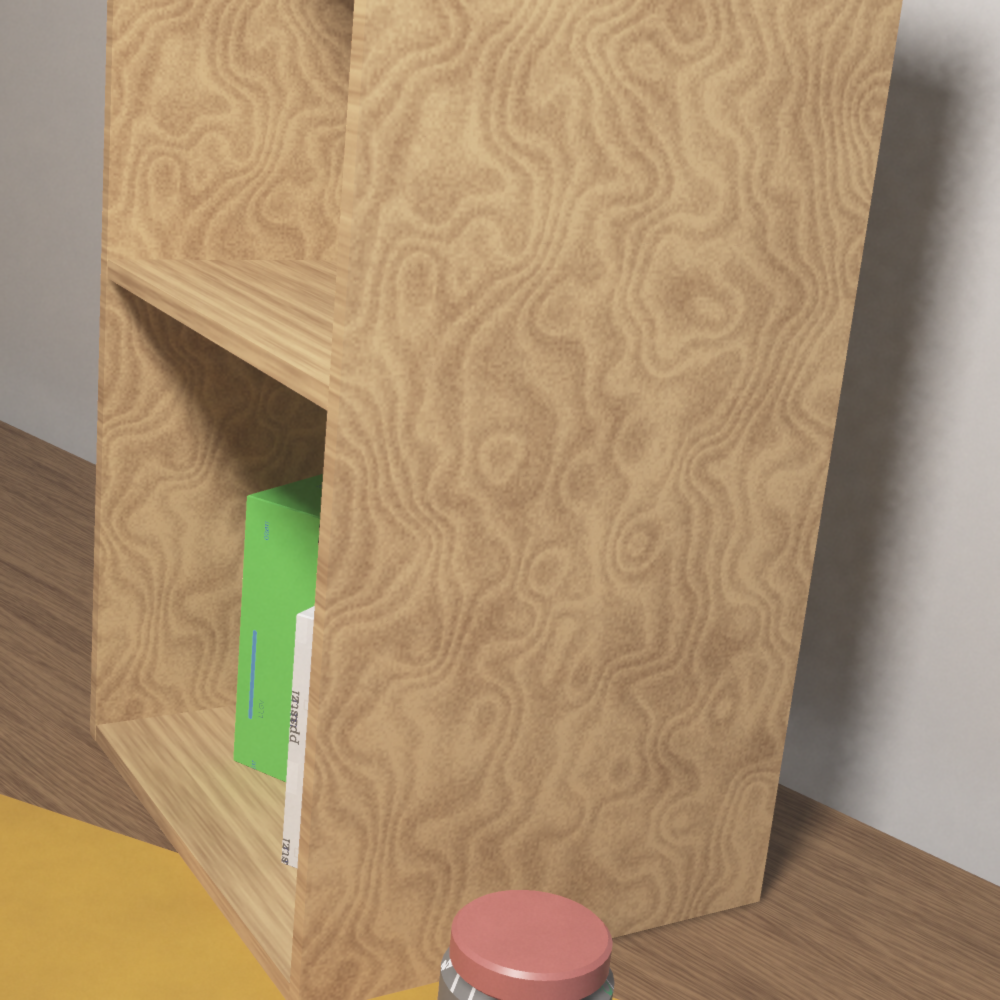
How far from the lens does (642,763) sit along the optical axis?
844 millimetres

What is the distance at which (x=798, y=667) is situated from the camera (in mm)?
1149

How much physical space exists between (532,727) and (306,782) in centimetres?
11.7

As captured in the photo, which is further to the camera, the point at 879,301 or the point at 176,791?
the point at 879,301

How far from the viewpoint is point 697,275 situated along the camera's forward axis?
2.519ft

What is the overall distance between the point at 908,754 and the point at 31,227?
1138 millimetres

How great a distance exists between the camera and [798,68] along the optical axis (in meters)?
0.762

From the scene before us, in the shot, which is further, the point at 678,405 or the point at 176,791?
the point at 176,791

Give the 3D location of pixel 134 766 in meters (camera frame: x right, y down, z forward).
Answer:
(-0.219, 0.160, 0.983)

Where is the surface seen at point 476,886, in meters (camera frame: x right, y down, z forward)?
(-0.012, 0.191, 0.812)

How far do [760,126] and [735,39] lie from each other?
0.043 m

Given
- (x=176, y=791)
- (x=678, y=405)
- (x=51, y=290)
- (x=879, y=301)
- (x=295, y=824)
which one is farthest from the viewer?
(x=51, y=290)

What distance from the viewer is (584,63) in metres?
0.703

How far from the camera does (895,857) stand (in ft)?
3.253

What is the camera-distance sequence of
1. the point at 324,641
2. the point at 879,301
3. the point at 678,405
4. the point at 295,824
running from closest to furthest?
the point at 324,641 < the point at 678,405 < the point at 295,824 < the point at 879,301

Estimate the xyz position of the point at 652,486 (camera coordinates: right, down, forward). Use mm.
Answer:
(74, -7, 792)

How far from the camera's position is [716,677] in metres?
0.853

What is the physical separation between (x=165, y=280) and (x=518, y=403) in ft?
0.860

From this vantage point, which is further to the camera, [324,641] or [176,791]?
[176,791]

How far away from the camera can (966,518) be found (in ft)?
3.413

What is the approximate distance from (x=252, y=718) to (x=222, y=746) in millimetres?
47

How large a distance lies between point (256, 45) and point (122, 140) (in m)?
0.097

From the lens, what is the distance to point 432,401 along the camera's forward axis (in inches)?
28.14
